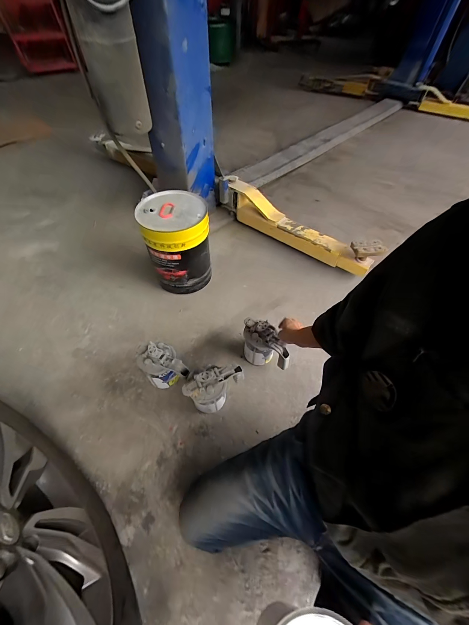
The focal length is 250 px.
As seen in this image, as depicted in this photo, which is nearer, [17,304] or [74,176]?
[17,304]

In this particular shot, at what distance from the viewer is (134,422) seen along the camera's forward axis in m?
0.816

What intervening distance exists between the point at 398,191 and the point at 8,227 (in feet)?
7.089

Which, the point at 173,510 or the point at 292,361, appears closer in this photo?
the point at 173,510

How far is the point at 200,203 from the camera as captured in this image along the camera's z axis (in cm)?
95.1

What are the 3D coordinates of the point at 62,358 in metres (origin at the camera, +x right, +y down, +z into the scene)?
(-0.627, 0.168, 0.926)

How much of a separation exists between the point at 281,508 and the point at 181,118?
130.2 cm

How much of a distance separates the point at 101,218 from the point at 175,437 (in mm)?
1036

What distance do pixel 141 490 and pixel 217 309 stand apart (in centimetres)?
65.7

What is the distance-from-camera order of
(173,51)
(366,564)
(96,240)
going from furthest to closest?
(96,240) > (173,51) > (366,564)

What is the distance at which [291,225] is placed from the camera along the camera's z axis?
48.81 inches

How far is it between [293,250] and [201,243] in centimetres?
51.2

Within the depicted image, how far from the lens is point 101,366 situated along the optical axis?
3.011ft

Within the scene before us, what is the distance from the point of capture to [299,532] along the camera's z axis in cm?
45.6

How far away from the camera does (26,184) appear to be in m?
1.629

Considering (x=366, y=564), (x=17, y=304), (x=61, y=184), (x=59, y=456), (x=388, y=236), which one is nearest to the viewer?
(x=366, y=564)

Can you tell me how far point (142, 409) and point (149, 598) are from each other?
43.6 cm

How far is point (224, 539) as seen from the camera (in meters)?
0.545

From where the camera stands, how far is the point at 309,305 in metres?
1.087

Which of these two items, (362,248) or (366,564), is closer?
(366,564)

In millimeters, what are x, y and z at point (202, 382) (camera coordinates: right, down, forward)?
(-89, 196, 713)

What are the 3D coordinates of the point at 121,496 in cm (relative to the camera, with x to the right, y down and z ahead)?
(-31.2, 50.8, 70.1)

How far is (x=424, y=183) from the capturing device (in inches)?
56.78
